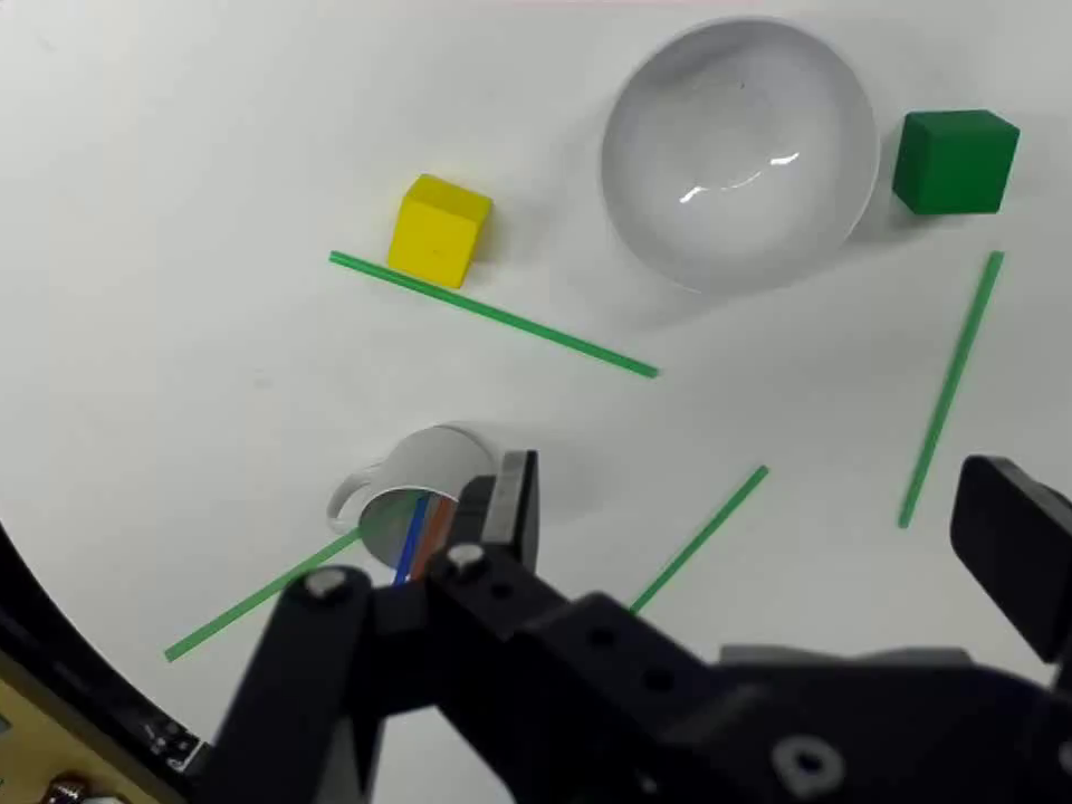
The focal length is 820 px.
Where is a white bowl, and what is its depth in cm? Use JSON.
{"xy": [744, 155], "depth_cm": 49.8}
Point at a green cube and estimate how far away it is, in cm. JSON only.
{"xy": [955, 163], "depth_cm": 46.1}
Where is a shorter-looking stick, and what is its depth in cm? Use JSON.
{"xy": [697, 539], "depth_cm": 68.0}
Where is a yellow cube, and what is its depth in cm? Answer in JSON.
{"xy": [434, 239], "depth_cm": 49.3}
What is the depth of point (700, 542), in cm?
68.1
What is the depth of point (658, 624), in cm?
73.1
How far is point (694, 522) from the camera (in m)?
0.670
